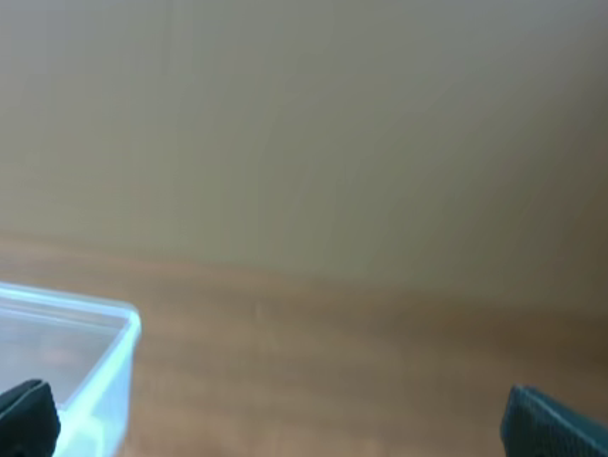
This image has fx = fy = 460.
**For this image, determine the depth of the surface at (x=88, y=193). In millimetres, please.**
624 millimetres from the camera.

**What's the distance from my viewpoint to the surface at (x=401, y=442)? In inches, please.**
About 14.8 inches.

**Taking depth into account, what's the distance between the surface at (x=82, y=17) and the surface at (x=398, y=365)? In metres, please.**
Around 0.550 metres, point to point.

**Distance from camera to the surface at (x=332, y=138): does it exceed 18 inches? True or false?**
true

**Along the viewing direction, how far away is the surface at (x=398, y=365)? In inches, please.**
About 18.9 inches from the camera.

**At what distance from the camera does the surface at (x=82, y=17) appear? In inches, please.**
The camera is 21.7 inches from the surface at (x=82, y=17).

